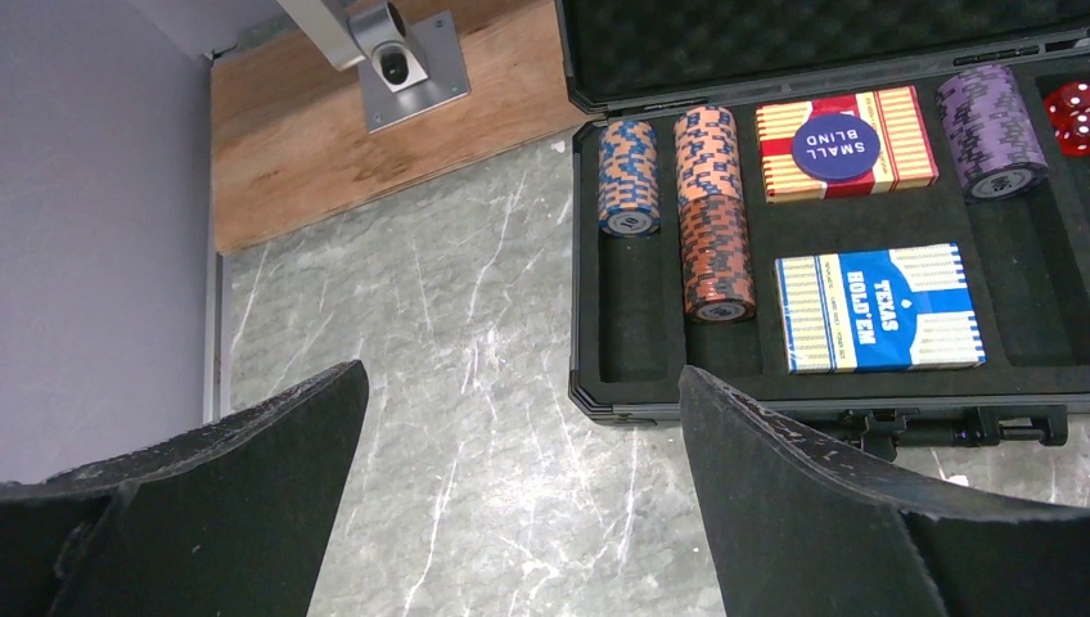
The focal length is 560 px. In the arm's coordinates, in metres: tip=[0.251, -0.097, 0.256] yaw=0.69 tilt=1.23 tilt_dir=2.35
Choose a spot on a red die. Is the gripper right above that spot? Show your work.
Red die: pixel (1061, 103)
Where the gripper would land: (619, 453)
Gap right in the image ≈ 0.268 m
Gap up in the image ≈ 0.191 m
Image right, in the arm's axes = (cos(yaw), sin(yaw)) = (cos(0.69), sin(0.69)) = (0.771, 0.637)
Image up, in the arm's axes = (-sin(yaw), cos(yaw)) = (-0.637, 0.771)
Move = gap right × image right + gap up × image up = 0.268 × (0.771, 0.637) + 0.191 × (-0.637, 0.771) = (0.085, 0.318) m
New position = tip + move = (0.251, -0.097) + (0.085, 0.318) = (0.336, 0.221) m
Distance to move = √(0.085² + 0.318²) = 0.329 m
Lined up (within 0.02 m)? 0.329 ≥ 0.02, so no
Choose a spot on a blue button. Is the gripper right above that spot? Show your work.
Blue button: pixel (834, 144)
Where the gripper would land: (619, 453)
Gap right in the image ≈ 0.140 m
Gap up in the image ≈ 0.170 m
Image right, in the arm's axes = (cos(yaw), sin(yaw)) = (cos(0.69), sin(0.69)) = (0.771, 0.637)
Image up, in the arm's axes = (-sin(yaw), cos(yaw)) = (-0.637, 0.771)
Move = gap right × image right + gap up × image up = 0.140 × (0.771, 0.637) + 0.170 × (-0.637, 0.771) = (0.000, 0.220) m
New position = tip + move = (0.251, -0.097) + (0.000, 0.220) = (0.251, 0.123) m
Distance to move = √(0.000² + 0.220²) = 0.220 m
Lined up (within 0.02 m)? 0.220 ≥ 0.02, so no
